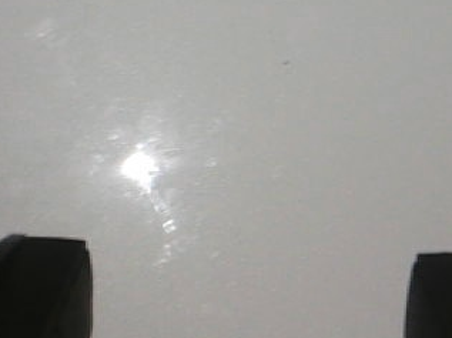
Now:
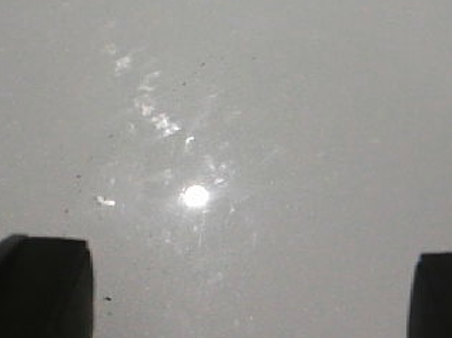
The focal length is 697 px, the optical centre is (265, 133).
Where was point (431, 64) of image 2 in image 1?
[333, 336]
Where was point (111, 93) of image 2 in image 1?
out of view
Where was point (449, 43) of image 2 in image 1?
[348, 305]
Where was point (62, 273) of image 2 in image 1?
on the gripper
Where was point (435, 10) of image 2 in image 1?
[332, 265]
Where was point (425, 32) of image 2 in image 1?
[325, 295]
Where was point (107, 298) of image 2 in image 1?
out of view
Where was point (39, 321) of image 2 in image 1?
on the gripper
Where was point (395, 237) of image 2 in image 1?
out of view
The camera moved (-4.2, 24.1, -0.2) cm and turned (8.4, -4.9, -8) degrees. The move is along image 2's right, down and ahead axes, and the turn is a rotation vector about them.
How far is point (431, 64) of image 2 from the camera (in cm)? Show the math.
Match in image 1: (333, 336)
Lens distortion: small
Without the rotation = (333, 336) rotated by (-8.4, 4.9, 8) degrees = (361, 468)
Disparity in y = 468 - 64 = 404 px
Pixels from centre = 468 - 133 = 335 px
Depth = (focal length * move down - pixels from centre * move ahead) / disparity = (697 * 24.1 - 335 * (-0.2)) / 404 = (16797.7 - (-67)) / 404 = 16864.7 / 404 = 41.7 cm
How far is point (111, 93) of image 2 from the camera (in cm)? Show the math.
Match in image 1: out of view, so can't triangulate
Depth by eye: about 39.8 cm
